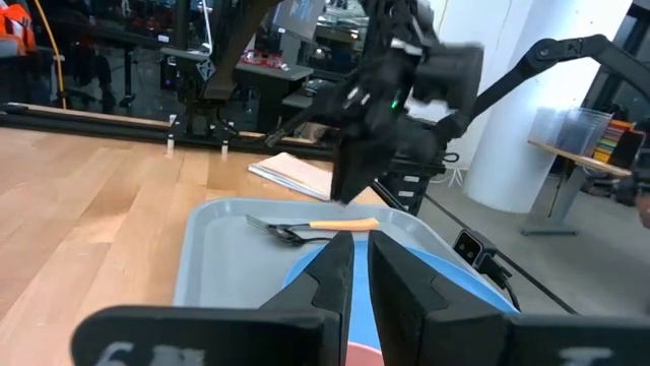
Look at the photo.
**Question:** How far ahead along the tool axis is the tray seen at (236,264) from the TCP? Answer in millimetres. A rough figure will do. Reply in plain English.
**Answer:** About 242 millimeters, forward only.

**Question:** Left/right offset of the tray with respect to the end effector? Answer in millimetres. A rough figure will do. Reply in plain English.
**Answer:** Something like 122 millimeters left.

